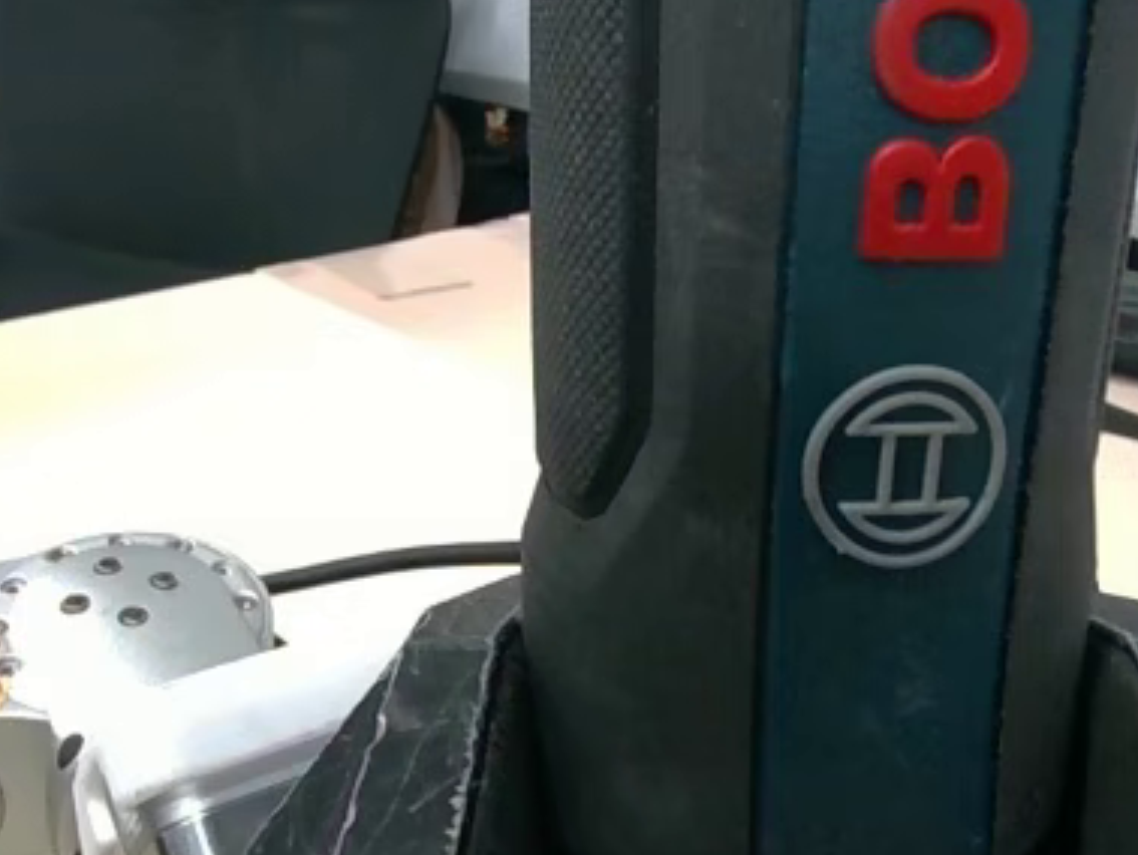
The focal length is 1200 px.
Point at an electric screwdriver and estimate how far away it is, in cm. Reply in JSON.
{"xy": [853, 1], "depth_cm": 5.7}
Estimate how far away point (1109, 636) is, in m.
0.08
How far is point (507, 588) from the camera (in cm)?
8.3
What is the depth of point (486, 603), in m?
0.08
